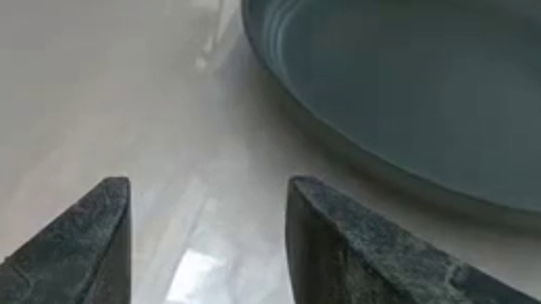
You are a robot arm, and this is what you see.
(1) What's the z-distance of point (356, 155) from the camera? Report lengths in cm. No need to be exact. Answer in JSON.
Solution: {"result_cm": 25}
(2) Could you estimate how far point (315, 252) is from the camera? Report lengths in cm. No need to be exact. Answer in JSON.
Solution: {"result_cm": 9}
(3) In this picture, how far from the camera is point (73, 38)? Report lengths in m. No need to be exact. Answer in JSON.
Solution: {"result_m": 0.31}
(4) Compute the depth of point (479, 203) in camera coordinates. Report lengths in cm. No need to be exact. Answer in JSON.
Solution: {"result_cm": 25}
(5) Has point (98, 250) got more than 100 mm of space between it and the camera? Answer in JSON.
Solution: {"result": false}
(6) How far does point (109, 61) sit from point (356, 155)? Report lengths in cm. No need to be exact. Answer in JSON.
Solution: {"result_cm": 12}
